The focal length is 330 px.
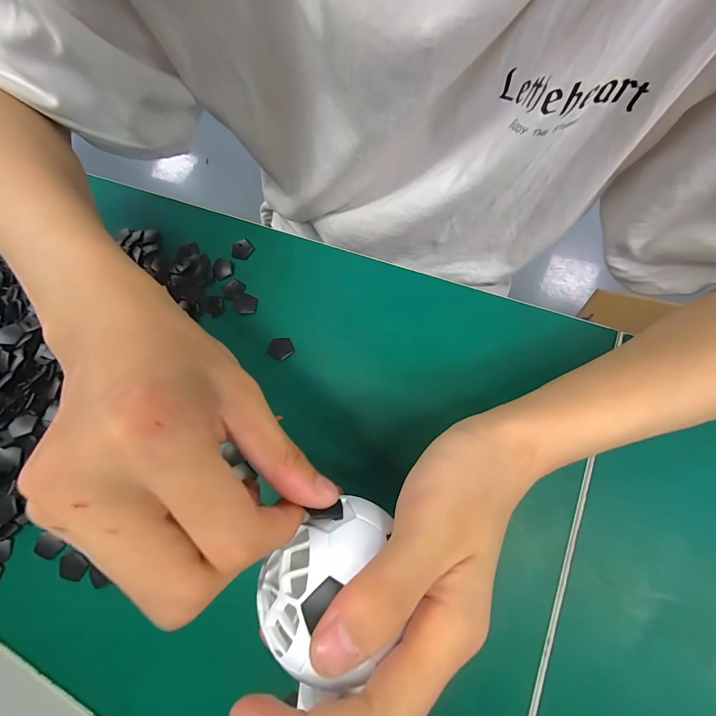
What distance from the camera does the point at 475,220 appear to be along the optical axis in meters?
0.26

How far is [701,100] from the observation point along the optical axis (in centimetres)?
16.6

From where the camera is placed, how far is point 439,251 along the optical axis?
298 mm

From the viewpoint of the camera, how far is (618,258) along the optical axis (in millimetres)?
252

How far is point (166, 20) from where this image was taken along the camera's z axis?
0.20 m

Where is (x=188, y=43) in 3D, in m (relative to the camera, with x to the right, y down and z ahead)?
(-0.113, -0.209, 0.219)

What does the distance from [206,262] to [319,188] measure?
11.9 centimetres

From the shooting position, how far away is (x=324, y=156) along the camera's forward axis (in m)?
0.27

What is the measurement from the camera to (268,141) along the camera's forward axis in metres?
0.29

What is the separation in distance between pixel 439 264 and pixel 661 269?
0.16 meters

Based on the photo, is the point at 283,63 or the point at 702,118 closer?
the point at 702,118

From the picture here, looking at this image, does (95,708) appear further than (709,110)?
Yes

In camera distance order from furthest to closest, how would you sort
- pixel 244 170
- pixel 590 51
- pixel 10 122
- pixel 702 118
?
pixel 244 170, pixel 10 122, pixel 702 118, pixel 590 51

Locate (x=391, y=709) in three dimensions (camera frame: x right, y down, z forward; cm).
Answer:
(1.0, 10.0, 9.3)

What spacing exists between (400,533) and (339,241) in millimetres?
284

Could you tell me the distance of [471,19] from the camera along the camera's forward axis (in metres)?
0.15

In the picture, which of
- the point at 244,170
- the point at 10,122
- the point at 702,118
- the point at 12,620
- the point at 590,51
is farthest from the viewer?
the point at 244,170

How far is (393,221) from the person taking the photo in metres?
0.26

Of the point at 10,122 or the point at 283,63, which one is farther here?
the point at 283,63

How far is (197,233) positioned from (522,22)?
0.27 m

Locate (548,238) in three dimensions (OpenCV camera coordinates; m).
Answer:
(0.142, -0.089, 0.245)

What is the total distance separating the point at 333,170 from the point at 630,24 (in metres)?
0.19

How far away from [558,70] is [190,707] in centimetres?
40.9
